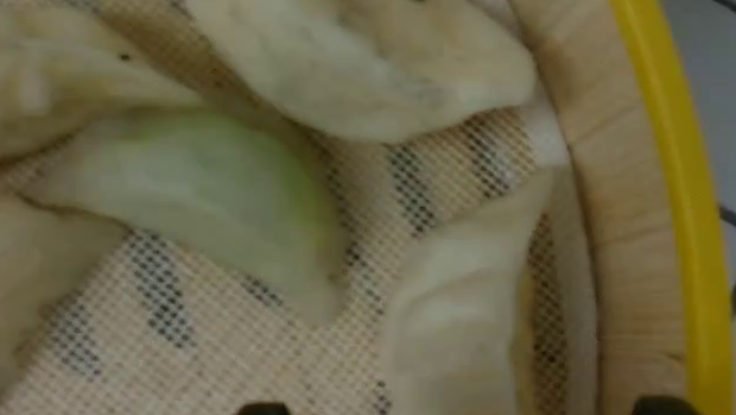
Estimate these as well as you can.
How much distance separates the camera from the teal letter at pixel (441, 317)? teal letter not found
Could you estimate how far the basket wall at pixel (638, 228) is from the camera? 0.154 m
How far does the camera sit from the cream dumpling at pixel (465, 353)? 0.154 m
What depth would a depth sensor at the camera report for point (366, 45)? 0.154 m
